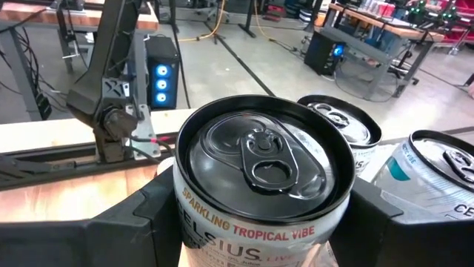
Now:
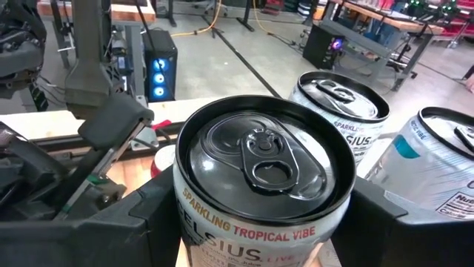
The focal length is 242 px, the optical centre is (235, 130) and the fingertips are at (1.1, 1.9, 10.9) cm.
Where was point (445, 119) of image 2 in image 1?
[436, 142]
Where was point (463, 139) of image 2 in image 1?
[451, 164]
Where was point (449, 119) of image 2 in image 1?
[439, 142]
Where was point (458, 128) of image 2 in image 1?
[446, 152]
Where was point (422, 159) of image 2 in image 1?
[412, 182]
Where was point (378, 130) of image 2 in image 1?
[370, 155]
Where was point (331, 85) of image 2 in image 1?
[326, 109]
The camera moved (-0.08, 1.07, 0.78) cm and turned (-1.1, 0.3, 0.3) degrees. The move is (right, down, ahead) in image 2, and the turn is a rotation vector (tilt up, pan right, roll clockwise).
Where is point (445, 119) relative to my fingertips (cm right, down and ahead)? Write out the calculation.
Same point in image 1: (436, 142)
Lens distortion: small
With the camera's turn undone = (436, 142) rotated by (1.1, -0.3, -0.3) degrees = (434, 136)
Disparity in y = 136 - 119 = 17 px
Pixels from centre = 136 - 130 = 6 px
Depth = (focal length × move down - pixels from centre × move ahead) / disparity = (242 × 1.07 - 6 × 0.78) / 17 = (258.94 - 4.68) / 17 = 254.26 / 17 = 15.0 cm
Right of the camera ≈ 13.3 cm
Down from the camera ≈ -0.7 cm
Offset = (right, down, depth) - fingertips = (13.3, -0.7, 15.0) - (1.1, 1.9, 10.9) = (12.2, -2.6, 4.1) cm
Would closing now pinch that exact spot? no
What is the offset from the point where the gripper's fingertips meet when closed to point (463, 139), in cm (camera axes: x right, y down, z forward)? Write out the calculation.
Same point in image 1: (451, 164)
Lens distortion: small
With the camera's turn undone = (451, 164) rotated by (1.1, -0.3, -0.3) degrees = (448, 158)
Disparity in y = 158 - 139 = 19 px
Pixels from centre = 158 - 130 = 28 px
Depth = (focal length × move down - pixels from centre × move ahead) / disparity = (242 × 1.07 - 28 × 0.78) / 19 = (258.94 - 21.84) / 19 = 237.1 / 19 = 12.5 cm
Right of the camera ≈ 12.0 cm
Down from the camera ≈ 0.5 cm
Offset = (right, down, depth) - fingertips = (12.0, 0.5, 12.5) - (1.1, 1.9, 10.9) = (10.9, -1.4, 1.6) cm
Would closing now pinch that exact spot? no
